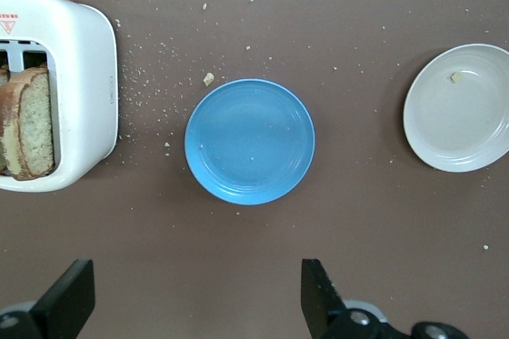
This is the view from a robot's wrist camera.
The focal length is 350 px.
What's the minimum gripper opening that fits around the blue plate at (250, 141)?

19.9 centimeters

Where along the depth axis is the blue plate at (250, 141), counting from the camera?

55.6 centimeters

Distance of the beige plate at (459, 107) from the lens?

54.4 centimeters

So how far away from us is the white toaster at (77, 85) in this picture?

38.4 centimeters

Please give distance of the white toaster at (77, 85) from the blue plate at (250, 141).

27.4 centimeters

